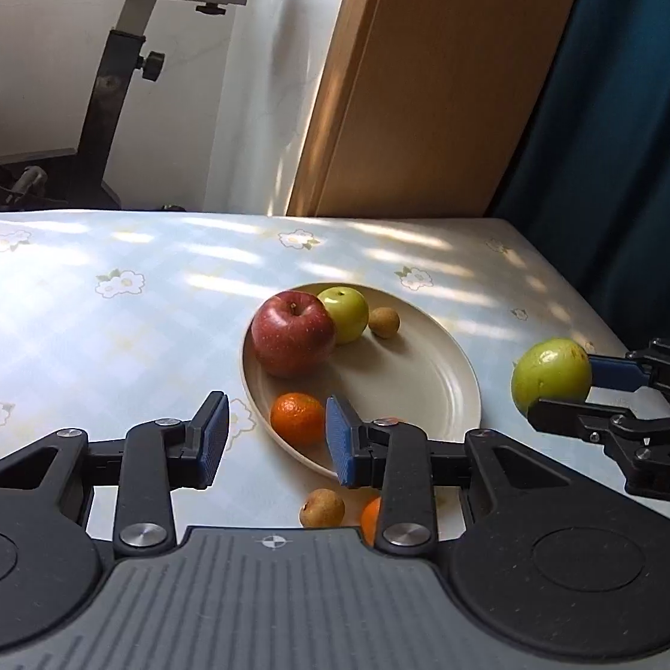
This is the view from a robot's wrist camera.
### Suppose the lens is sharp at the distance of the little brown fruit at column 384, row 321. Is the small brown fruit at column 323, row 507 blurry from being behind the focus or in front of the focus?
in front of the focus

### Suppose someone stood far beyond both objects, looking straight back toward the camera. Which would be farther from them, the small brown fruit at column 323, row 507 or the little brown fruit at column 384, row 321?
the small brown fruit

